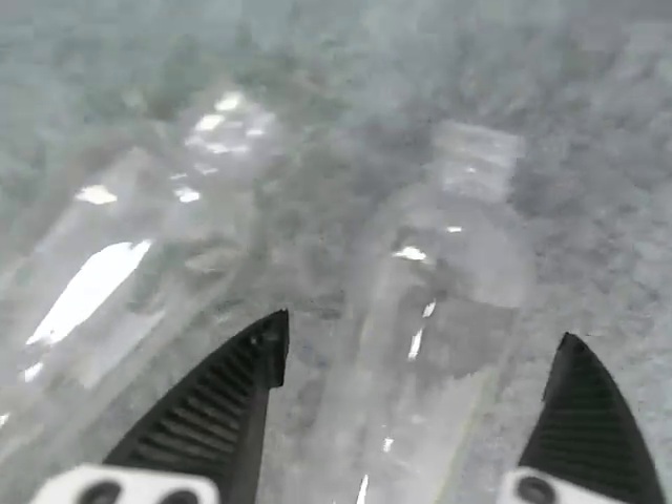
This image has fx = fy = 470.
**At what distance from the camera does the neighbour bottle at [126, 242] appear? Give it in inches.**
5.2 in

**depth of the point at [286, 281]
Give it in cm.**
14.0 cm

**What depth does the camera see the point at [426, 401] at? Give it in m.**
0.158 m

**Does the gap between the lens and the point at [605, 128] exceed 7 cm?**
Yes

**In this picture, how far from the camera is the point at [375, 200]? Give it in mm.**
133 mm

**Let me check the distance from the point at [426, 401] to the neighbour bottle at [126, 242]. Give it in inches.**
4.2 in

